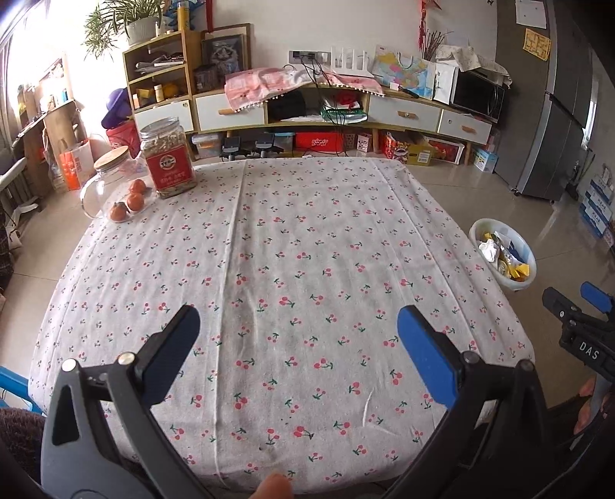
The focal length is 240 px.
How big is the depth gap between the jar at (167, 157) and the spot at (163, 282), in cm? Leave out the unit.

9.6

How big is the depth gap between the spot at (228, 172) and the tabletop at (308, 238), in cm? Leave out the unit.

13.6

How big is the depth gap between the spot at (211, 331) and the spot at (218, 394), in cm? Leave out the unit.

5.1

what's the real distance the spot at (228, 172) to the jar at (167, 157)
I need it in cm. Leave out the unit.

14.2

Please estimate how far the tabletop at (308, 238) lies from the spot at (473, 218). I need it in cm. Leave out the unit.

99.8

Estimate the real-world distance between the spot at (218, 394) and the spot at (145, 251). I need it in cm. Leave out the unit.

25.4

